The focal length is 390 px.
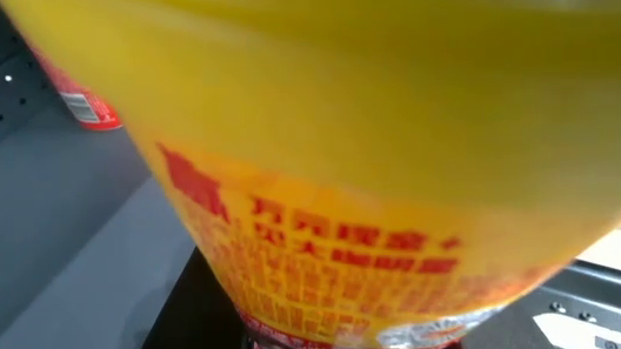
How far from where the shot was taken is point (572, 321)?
37.3cm

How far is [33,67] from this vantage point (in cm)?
35.8

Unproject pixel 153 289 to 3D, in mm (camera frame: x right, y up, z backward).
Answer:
(-108, -80, -259)

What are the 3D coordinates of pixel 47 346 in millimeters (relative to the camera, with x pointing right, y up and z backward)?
(-166, -108, -230)

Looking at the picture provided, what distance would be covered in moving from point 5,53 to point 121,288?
24.4 cm

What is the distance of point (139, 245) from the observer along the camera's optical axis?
0.282 meters

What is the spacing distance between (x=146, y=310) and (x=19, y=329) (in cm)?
8.1

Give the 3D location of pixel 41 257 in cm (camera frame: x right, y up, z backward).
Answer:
(-19.8, -6.2, -27.3)

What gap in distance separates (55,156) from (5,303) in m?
0.137

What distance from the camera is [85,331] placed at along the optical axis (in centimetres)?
23.8

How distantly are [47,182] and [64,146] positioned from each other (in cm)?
4.4

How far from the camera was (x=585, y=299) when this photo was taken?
39.0 centimetres

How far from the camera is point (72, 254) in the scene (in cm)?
27.6

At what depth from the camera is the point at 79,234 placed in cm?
28.7

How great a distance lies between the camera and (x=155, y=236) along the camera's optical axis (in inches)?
11.32

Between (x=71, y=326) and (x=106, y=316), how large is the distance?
0.022 meters

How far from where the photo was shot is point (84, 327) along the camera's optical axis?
0.785ft

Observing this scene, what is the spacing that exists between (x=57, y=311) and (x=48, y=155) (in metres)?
0.155
